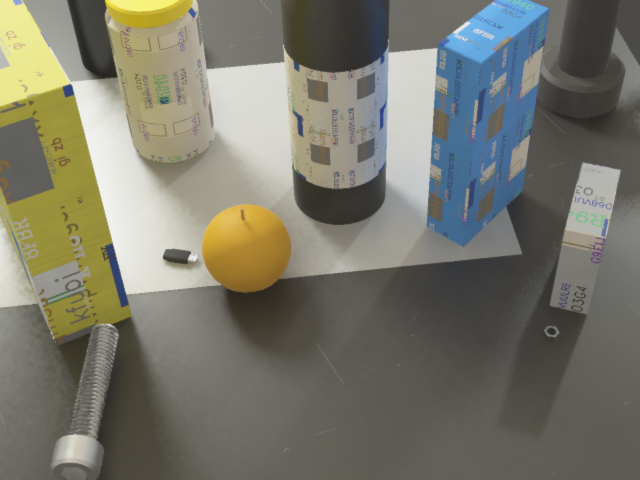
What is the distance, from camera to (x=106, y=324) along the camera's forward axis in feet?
2.343

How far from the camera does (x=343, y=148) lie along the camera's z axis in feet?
2.469

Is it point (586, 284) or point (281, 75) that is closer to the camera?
point (586, 284)

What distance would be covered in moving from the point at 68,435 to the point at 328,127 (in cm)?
28.2

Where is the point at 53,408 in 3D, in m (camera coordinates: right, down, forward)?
(-0.183, 0.116, 0.696)

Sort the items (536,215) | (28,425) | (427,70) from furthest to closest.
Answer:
(427,70)
(536,215)
(28,425)

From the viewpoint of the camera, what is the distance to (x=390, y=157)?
865 millimetres

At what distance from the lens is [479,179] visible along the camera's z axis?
74.9 centimetres

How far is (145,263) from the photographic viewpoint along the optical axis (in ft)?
2.584

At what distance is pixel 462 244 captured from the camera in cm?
78.7

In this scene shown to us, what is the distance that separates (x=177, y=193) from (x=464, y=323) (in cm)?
26.7

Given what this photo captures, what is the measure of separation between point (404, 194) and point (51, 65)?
328 mm

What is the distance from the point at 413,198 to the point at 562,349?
18.5 centimetres

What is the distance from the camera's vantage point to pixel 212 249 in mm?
730

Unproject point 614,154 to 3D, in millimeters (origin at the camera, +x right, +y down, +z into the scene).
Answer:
(250, -73, 859)

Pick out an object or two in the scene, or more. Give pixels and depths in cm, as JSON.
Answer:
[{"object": "plug", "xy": [179, 256], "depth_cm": 78.4}, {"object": "box", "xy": [584, 237], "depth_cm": 68.6}]

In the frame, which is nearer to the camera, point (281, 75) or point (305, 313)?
point (305, 313)

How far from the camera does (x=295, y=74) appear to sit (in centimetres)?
72.1
